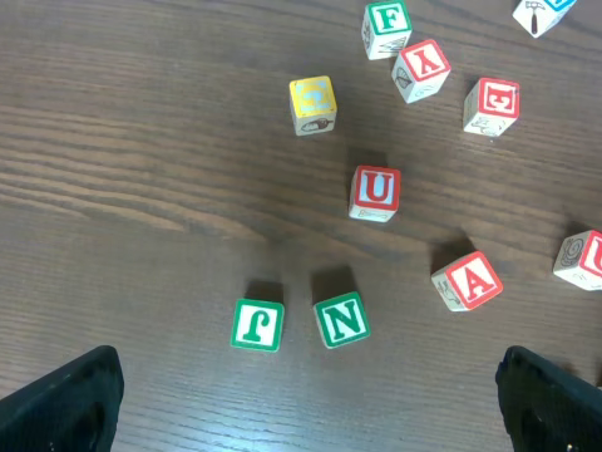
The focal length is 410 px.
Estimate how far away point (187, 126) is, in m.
0.32
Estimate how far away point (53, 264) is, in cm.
29.2
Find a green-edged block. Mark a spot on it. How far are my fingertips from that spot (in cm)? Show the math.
Where the fingertips would meet: at (302, 371), depth ≈ 9.5 cm
Green-edged block: at (344, 325), depth ≈ 25.6 cm
Forward = object depth - fingertip depth = 25.6 - 9.5 = 16.1 cm
Right of the fingertips ≈ 2.5 cm
Down from the fingertips ≈ 2.8 cm
Straight-line distance = sqrt(forward^2 + right^2 + down^2) = sqrt(16.1^2 + 2.5^2 + 2.8^2) = 16.5 cm
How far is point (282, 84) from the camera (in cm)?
33.0
